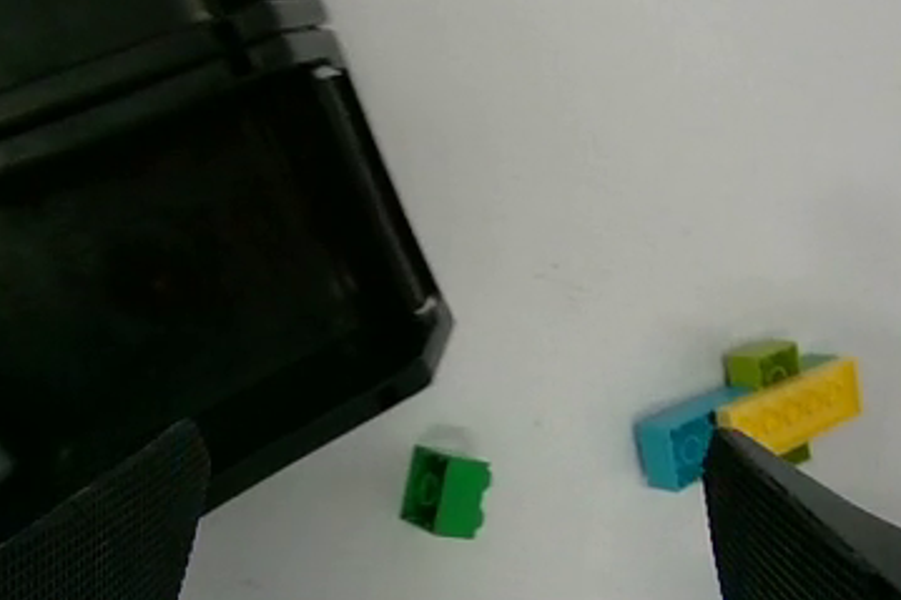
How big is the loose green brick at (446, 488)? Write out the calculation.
Real size ≈ 3.2 cm
Endpoints: (437, 535), (453, 454)
Size in the image = sqrt((453 - 437)^2 + (535 - 454)^2) = 83 px
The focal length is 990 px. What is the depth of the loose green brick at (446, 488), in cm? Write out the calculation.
Depth = focal length * real size / size in the image = 990 * 3.2 / 83 = 38.2 cm
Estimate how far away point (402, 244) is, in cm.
35.5
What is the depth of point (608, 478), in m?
0.460
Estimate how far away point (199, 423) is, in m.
0.350
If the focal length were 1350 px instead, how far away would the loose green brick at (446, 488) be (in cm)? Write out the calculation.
Depth = focal length * real size / size in the image = 1350 * 3.2 / 83 = 52.0 cm
